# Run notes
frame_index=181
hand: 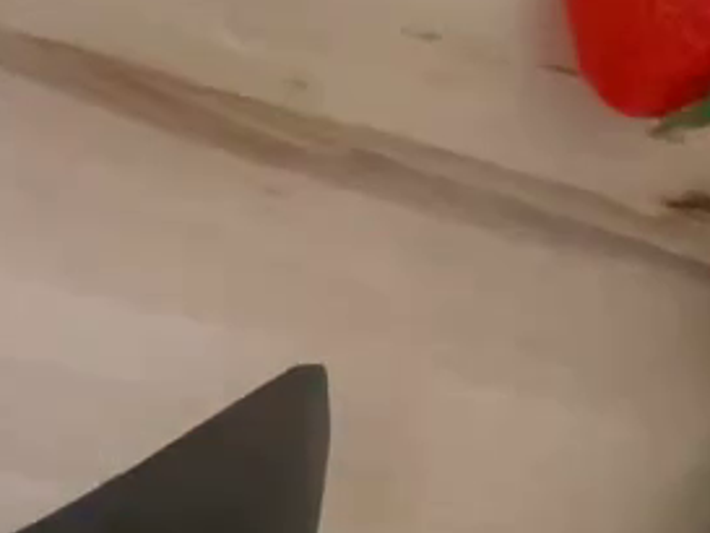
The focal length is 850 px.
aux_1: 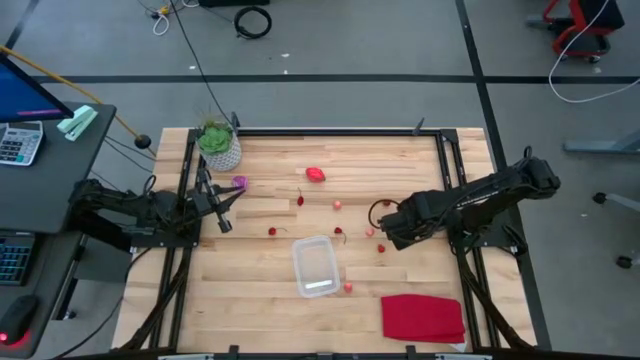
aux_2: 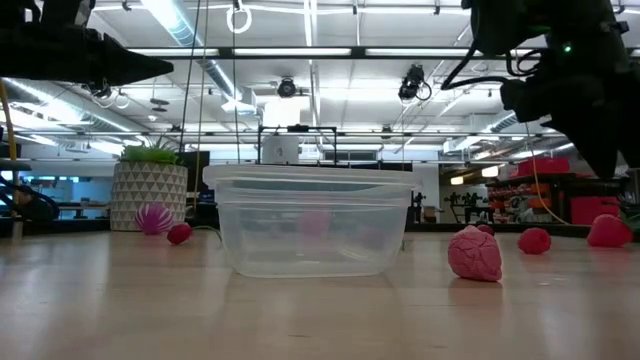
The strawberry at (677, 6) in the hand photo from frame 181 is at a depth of 14.3 cm.
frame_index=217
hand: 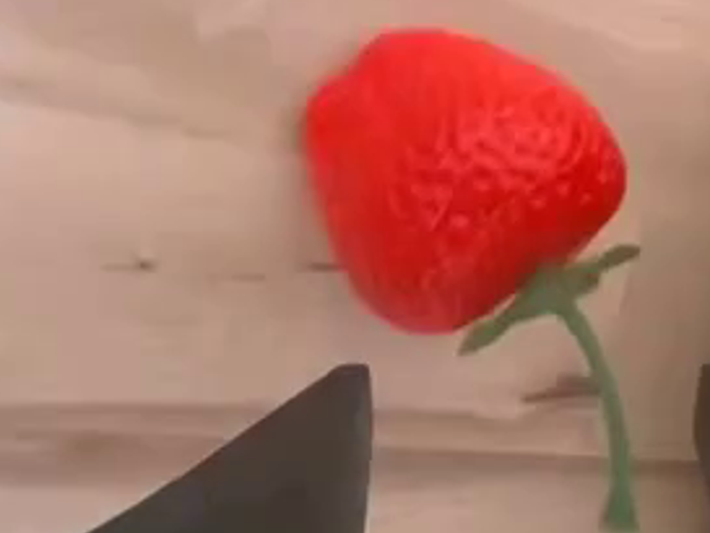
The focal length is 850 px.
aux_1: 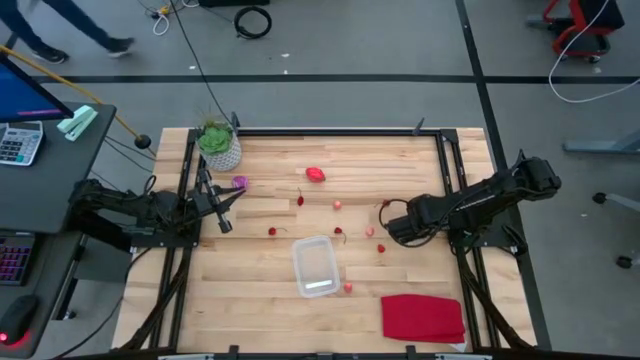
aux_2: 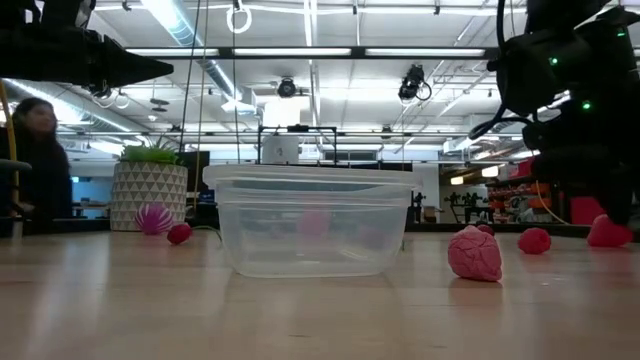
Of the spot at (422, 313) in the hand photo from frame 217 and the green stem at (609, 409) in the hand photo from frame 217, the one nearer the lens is the spot at (422, 313) in the hand photo from frame 217.
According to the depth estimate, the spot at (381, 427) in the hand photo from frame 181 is 20.8 cm from the camera.
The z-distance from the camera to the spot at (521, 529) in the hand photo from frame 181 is 22.8 cm.
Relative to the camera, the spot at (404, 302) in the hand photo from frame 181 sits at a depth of 19.5 cm.
